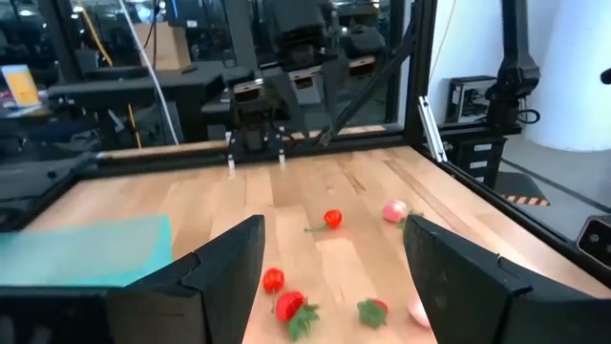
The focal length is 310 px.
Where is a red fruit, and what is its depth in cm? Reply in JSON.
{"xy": [291, 300], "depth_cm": 28.4}
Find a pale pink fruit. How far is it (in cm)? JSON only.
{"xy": [395, 208], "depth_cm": 43.3}
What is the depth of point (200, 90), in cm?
91.2
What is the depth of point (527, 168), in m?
2.474
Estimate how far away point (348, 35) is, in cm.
35.1
